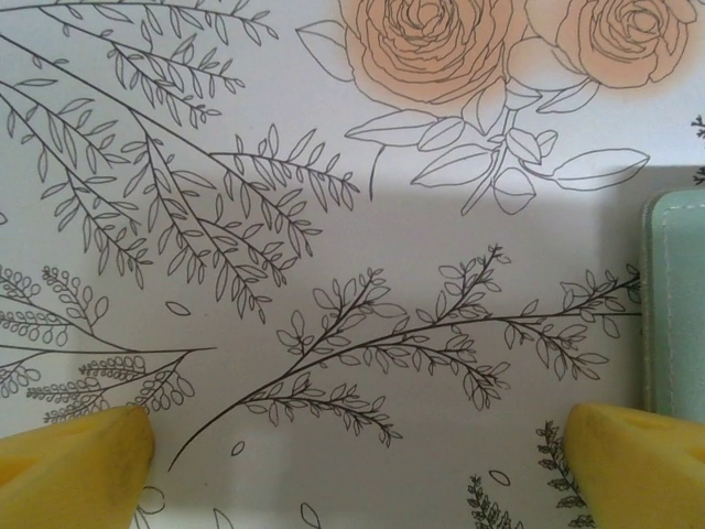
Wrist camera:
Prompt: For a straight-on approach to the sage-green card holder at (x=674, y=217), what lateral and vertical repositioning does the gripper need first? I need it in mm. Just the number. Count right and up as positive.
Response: (+60, +44)

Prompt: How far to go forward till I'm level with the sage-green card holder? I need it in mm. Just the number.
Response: 10

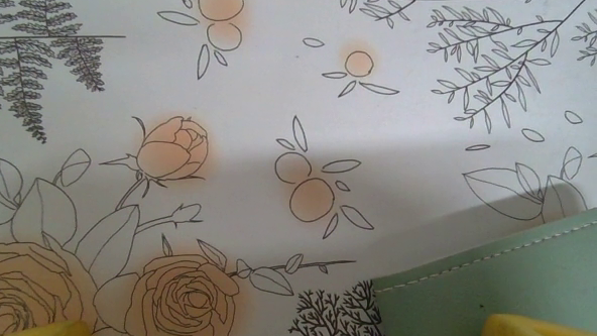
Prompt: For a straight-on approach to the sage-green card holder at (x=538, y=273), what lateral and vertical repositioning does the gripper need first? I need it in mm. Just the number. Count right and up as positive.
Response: (+63, +11)

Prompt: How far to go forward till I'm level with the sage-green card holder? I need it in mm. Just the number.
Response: 9

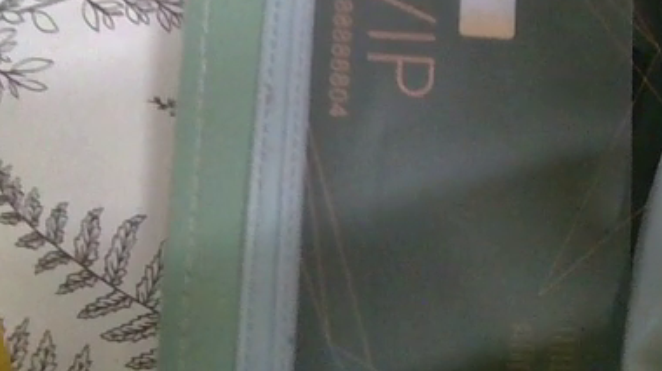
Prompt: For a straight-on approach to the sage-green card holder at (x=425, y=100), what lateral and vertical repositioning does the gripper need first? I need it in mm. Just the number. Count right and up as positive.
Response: (+12, +27)

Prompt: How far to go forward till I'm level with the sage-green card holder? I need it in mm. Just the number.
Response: 22

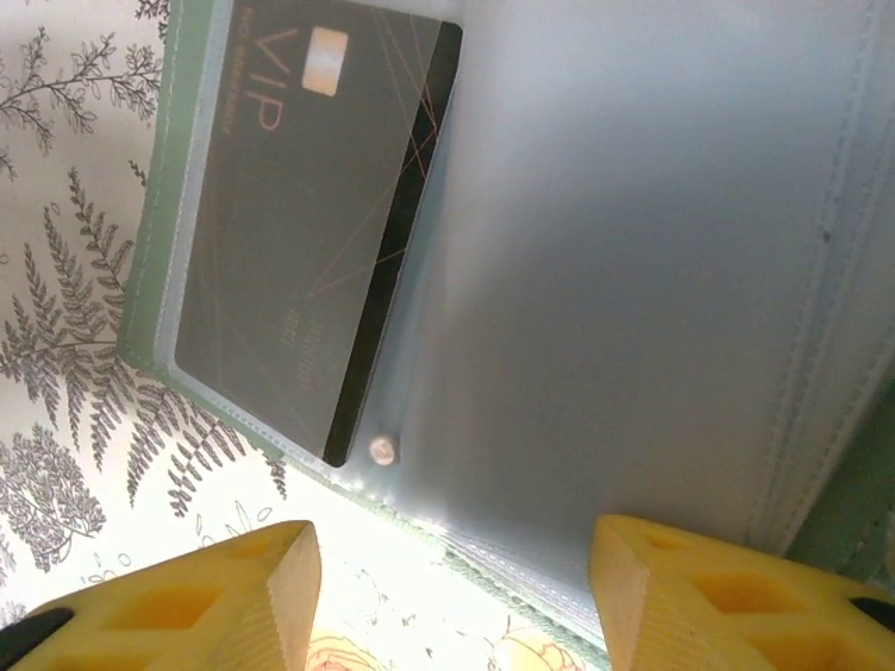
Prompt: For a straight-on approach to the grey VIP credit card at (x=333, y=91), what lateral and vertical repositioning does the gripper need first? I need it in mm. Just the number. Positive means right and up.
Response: (-23, +70)

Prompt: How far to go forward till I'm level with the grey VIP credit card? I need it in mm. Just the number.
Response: 42

